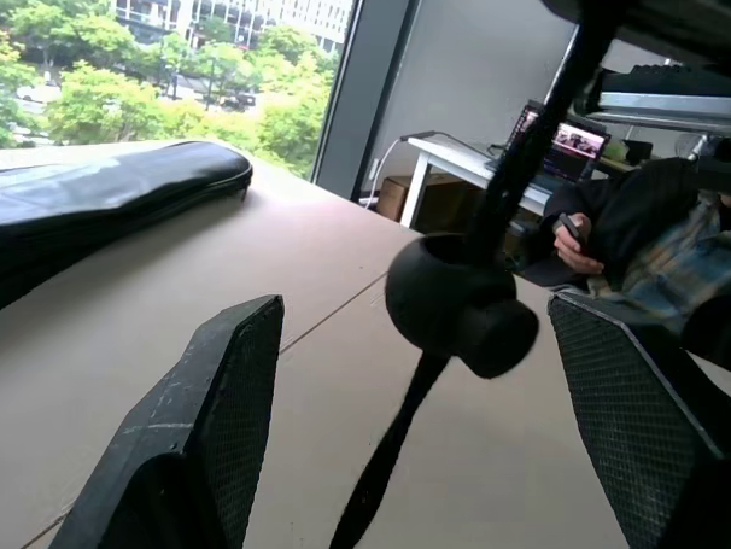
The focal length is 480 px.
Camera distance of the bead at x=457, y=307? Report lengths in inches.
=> Approx. 3.7 inches.
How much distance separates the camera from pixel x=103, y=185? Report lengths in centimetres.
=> Approx. 38.8 centimetres.
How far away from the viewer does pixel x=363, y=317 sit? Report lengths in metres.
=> Approx. 0.421 metres.
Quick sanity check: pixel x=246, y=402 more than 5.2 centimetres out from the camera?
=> Yep.
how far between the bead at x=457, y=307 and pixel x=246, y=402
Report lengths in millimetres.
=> Approx. 43 millimetres.
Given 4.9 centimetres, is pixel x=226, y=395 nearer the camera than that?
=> Nope.
